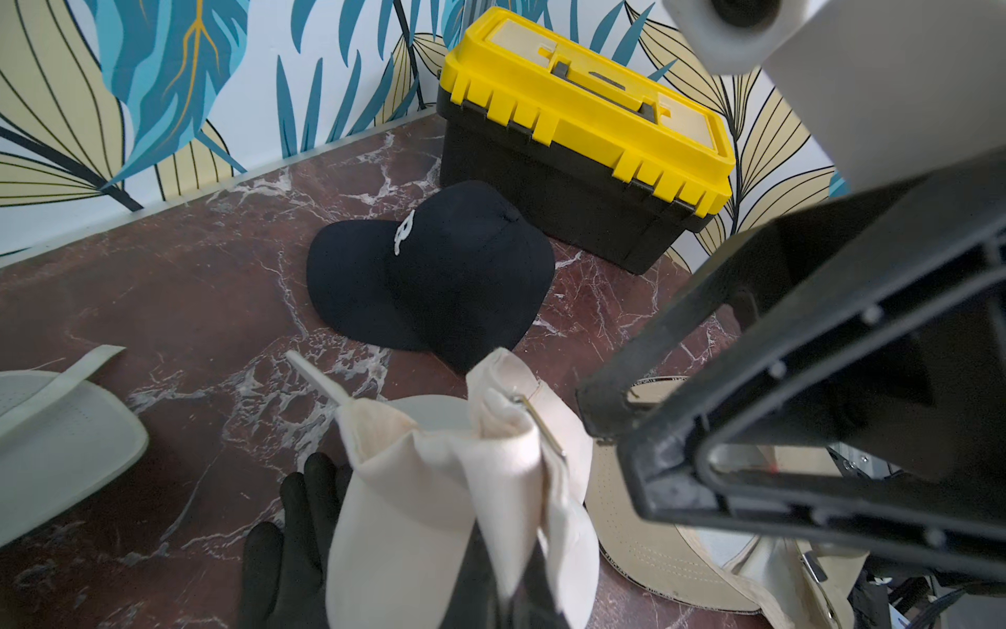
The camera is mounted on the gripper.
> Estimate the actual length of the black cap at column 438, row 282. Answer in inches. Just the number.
9.0
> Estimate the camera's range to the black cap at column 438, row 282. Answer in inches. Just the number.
12.4
